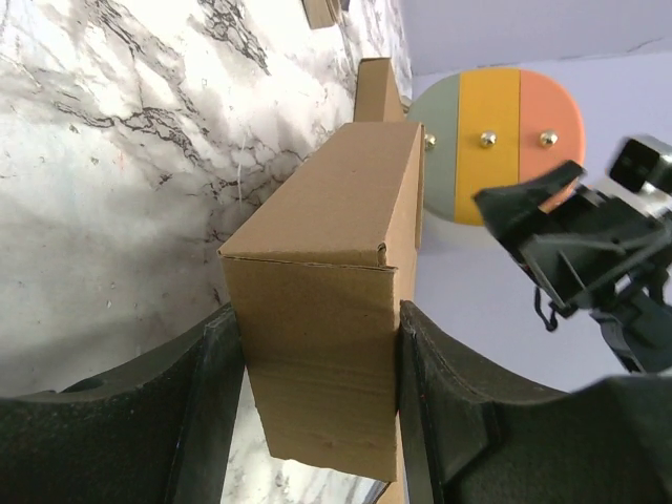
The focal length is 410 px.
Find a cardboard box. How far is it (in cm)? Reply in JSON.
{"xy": [320, 263], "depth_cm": 11.1}
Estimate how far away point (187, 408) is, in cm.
8.5
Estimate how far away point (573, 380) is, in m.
0.694
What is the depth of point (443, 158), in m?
0.566
